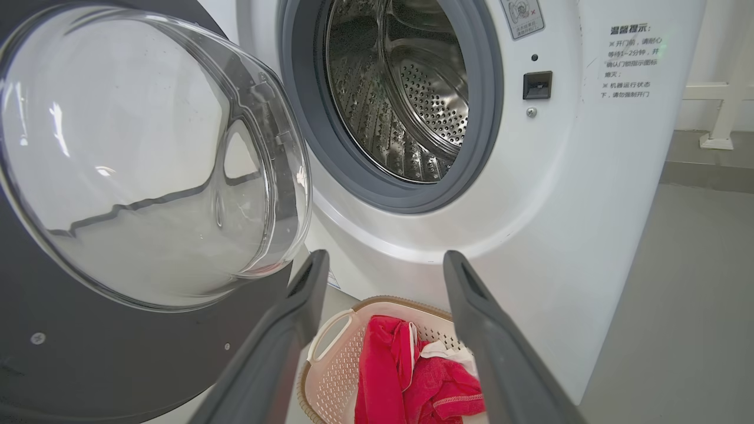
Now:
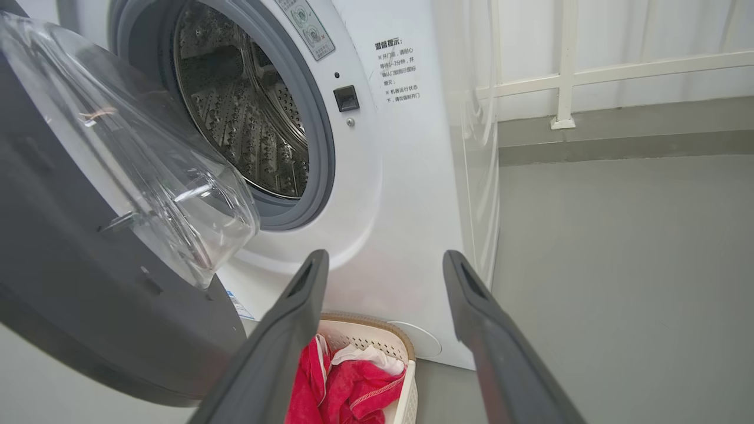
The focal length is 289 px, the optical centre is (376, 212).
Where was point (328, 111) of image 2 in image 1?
[506, 96]
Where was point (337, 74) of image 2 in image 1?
[535, 56]
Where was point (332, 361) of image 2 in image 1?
[421, 353]
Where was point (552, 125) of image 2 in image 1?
[703, 142]
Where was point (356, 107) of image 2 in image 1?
[545, 96]
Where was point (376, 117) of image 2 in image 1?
[575, 111]
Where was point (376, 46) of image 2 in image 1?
[612, 30]
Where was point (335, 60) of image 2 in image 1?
[539, 41]
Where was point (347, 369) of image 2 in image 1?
[438, 366]
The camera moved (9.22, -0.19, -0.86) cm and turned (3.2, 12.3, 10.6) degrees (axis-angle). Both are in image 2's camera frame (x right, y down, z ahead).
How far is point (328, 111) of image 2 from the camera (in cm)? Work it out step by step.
Match in image 1: (506, 96)
Lens distortion: small
Corrected for the turn = (506, 96) rotated by (-3.2, -12.3, -10.6) degrees = (416, 106)
Shift in x = 416 − 328 = 88 px
Pixels from centre = 416 − 376 = 40 px
Depth = (focal length × move right − pixels from centre × move ahead) ÷ shift = (289 × 9.22 − 40 × (-0.86)) ÷ 88 = (2664.58 − (-34.4)) ÷ 88 = 2698.98 ÷ 88 = 30.7 cm
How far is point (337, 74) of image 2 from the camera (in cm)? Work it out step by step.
Match in image 1: (535, 56)
Lens distortion: small
Corrected for the turn = (535, 56) rotated by (-3.2, -12.3, -10.6) degrees = (433, 69)
Shift in x = 433 − 337 = 96 px
Pixels from centre = 433 − 376 = 57 px
Depth = (focal length × move right − pixels from centre × move ahead) ÷ shift = (289 × 9.22 − 57 × (-0.86)) ÷ 96 = (2664.58 − (-49.02)) ÷ 96 = 2713.6 ÷ 96 = 28.3 cm
